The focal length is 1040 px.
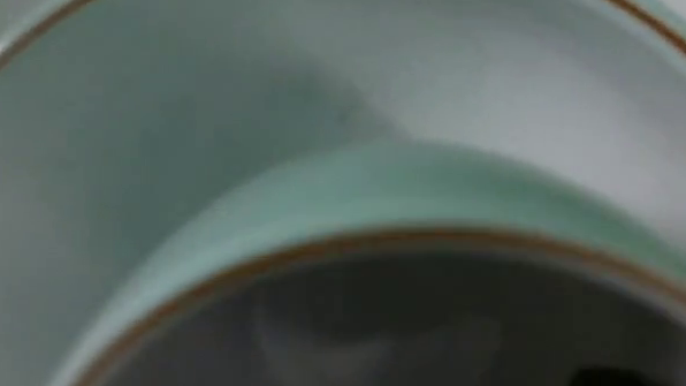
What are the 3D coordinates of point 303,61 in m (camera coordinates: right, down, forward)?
(-0.006, -0.021, 0.168)

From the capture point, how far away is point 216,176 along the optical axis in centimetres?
17.2

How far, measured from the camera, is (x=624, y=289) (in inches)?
6.36

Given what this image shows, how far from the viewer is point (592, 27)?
162 millimetres

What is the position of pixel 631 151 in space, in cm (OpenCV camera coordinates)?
(4.5, -0.7, 16.6)

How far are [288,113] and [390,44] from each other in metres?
0.020

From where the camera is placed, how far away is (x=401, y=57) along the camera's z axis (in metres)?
0.168

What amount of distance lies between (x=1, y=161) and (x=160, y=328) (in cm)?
3.8

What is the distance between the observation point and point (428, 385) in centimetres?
16.8

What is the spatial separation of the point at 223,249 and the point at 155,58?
0.033 meters

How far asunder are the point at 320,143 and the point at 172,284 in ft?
0.109

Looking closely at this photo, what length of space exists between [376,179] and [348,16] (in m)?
0.027

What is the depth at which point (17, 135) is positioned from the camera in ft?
0.561

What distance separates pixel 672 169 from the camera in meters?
0.165

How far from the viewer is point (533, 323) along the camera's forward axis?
0.165m

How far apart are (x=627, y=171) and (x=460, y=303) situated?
34 mm

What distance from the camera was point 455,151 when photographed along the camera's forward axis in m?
0.175

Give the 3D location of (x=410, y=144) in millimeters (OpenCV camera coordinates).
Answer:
(11, -8, 172)
